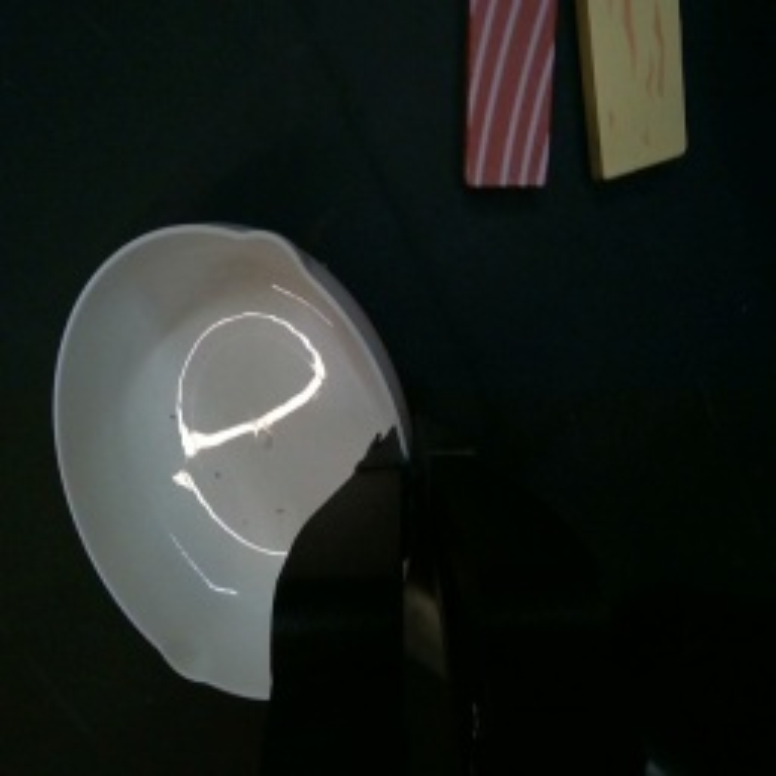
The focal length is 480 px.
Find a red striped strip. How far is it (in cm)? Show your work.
Location: (510, 40)
Opposite edges: (467, 91), (549, 95)
Apparent span = sqrt((549 - 467)**2 + (95 - 91)**2) = 82 px
Real span ~ 2.5 cm
Depth = focal length * real span / apparent span = 480 * 2.5 / 82 = 14.6 cm
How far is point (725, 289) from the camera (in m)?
0.158
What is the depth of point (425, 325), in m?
0.163
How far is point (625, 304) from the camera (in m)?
0.160
